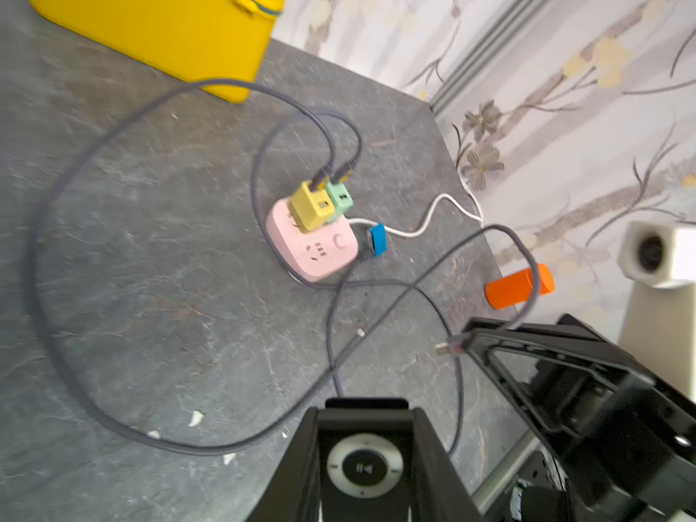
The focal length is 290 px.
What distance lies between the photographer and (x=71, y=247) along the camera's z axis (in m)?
0.246

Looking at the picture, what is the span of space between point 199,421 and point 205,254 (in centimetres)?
14.2

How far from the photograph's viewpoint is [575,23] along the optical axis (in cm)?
56.2

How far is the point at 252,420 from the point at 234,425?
0.049ft

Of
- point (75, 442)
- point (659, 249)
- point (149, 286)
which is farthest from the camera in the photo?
point (149, 286)

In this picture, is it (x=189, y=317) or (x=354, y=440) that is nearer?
(x=354, y=440)

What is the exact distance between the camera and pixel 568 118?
0.584m

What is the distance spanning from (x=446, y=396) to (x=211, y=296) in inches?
13.30

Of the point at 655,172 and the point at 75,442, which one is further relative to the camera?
the point at 655,172

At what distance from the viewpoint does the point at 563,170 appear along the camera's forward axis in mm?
600

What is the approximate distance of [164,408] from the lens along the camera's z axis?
24.2cm

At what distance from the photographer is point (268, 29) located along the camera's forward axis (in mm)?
316

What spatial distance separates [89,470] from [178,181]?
23.4 cm

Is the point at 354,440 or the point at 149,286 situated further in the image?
the point at 149,286

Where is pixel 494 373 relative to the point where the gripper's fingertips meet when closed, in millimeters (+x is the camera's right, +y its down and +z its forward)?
(85, 15, 79)

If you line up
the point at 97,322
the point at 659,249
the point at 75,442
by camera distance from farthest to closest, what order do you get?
the point at 97,322, the point at 75,442, the point at 659,249

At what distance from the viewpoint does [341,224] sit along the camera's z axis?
1.243 ft

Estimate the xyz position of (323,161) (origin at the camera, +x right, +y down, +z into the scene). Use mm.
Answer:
(-35, -143, 447)

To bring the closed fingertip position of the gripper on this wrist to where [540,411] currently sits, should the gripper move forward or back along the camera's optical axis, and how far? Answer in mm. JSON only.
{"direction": "forward", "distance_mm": 73}

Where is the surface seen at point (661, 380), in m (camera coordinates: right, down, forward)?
(0.168, 0.060, 0.147)

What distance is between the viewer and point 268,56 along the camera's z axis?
46.4 cm

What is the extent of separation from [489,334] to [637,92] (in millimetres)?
644

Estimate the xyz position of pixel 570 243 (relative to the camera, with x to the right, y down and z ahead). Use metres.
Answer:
(0.477, -0.035, 0.601)

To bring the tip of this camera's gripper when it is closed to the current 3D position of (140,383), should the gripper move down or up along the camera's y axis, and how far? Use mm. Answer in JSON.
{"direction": "down", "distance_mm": 41}

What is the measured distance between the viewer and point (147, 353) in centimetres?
24.8

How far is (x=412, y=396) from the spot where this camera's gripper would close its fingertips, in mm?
319

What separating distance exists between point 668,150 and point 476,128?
14.60 inches
